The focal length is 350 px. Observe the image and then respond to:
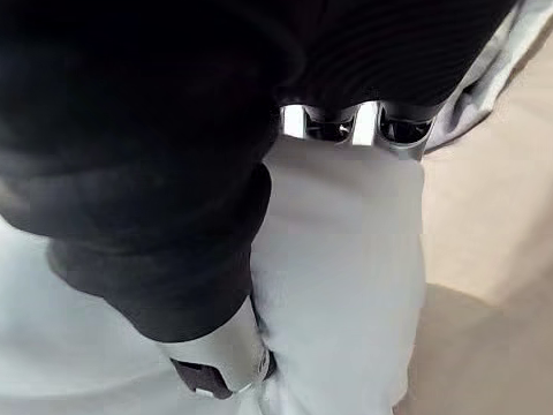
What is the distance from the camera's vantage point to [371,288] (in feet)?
0.297

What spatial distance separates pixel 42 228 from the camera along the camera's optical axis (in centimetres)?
6.1

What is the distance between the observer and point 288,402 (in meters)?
0.102

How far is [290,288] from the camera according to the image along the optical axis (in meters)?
0.087

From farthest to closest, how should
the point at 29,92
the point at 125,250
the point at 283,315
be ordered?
the point at 283,315, the point at 125,250, the point at 29,92

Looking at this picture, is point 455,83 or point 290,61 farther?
point 455,83

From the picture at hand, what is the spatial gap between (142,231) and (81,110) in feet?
0.076

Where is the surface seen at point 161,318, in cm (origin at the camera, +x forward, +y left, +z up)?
(7.2, 2.4, -2.3)

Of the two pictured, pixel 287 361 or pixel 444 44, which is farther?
pixel 287 361

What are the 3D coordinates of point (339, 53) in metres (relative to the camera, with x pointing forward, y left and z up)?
(0.060, -0.010, 0.025)

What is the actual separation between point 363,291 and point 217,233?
0.044 m

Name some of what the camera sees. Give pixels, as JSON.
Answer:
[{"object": "white sheet", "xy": [346, 261]}]

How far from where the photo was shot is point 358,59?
0.063 metres

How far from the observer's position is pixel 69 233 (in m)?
0.061

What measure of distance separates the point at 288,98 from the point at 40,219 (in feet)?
0.165

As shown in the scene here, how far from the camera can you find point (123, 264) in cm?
6.6

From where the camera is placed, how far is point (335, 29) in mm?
55

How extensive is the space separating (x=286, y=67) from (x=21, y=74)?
37 millimetres
